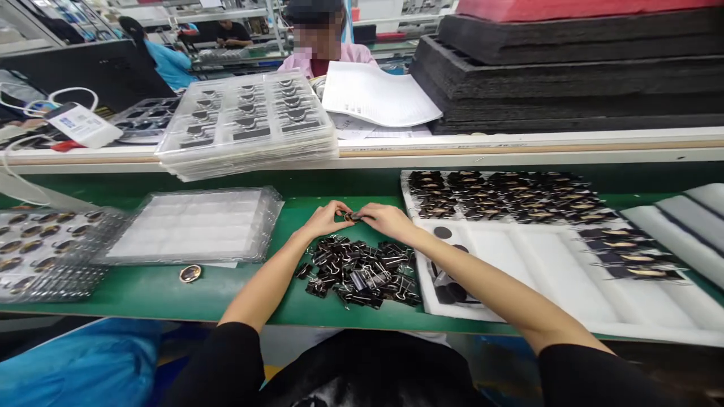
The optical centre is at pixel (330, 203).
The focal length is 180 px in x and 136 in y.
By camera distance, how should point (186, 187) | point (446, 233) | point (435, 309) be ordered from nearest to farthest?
point (435, 309)
point (446, 233)
point (186, 187)

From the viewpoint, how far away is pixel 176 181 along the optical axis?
0.51 metres

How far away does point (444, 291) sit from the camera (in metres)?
0.34

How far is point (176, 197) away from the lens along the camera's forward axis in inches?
19.74

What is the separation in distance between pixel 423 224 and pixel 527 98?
0.32m

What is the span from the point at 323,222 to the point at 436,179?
13.58 inches

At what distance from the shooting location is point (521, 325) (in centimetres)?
24.1

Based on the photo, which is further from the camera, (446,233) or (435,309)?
(446,233)

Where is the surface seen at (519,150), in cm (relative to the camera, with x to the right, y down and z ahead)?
(29.7, -11.1, 27.9)

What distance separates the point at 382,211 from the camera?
0.36 m

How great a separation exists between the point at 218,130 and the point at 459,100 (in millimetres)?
344

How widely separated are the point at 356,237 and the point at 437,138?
318 millimetres

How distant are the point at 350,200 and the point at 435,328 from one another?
16.01 inches

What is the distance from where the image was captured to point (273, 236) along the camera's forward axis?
0.47m

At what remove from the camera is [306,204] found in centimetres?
54.5

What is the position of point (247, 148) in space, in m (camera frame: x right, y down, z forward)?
(-0.107, -0.096, 0.228)

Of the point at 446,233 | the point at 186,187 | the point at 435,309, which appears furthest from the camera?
the point at 186,187

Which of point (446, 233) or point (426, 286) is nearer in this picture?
point (426, 286)

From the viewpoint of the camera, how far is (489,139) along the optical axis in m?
0.28

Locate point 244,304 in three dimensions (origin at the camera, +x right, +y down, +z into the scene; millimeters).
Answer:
(-145, 221, 296)

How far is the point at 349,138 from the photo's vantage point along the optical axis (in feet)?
1.05

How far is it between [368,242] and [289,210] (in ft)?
0.84
